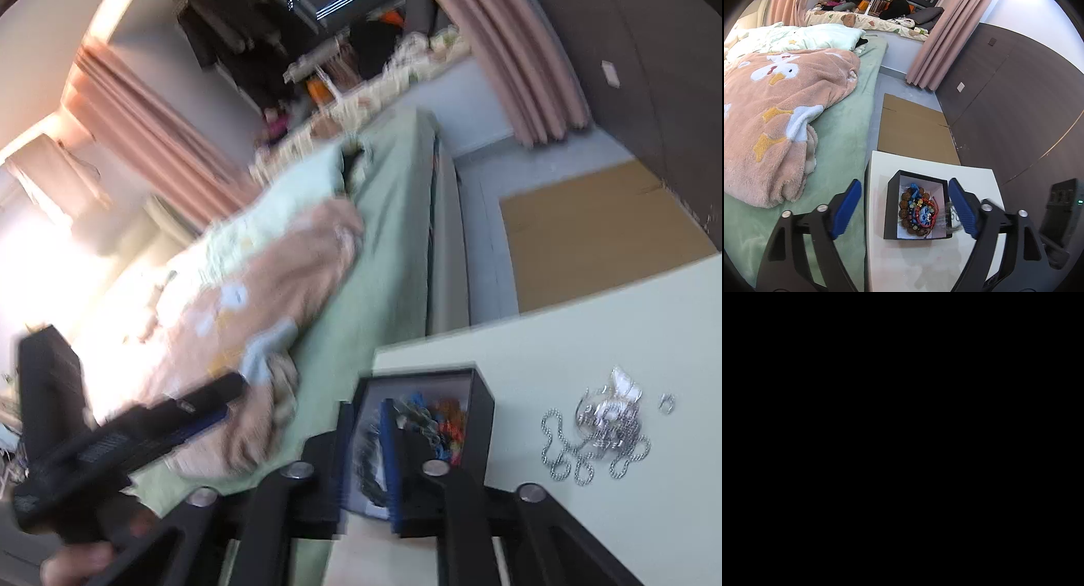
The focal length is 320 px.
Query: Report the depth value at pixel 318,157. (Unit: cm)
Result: Somewhere near 92.6 centimeters.
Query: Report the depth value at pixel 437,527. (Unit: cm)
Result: Somewhere near 5.7 centimeters.
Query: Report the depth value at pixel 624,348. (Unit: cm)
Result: Somewhere near 18.7 centimeters.
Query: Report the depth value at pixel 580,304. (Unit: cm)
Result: Somewhere near 24.2 centimeters.
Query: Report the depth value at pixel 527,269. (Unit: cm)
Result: Somewhere near 89.7 centimeters.
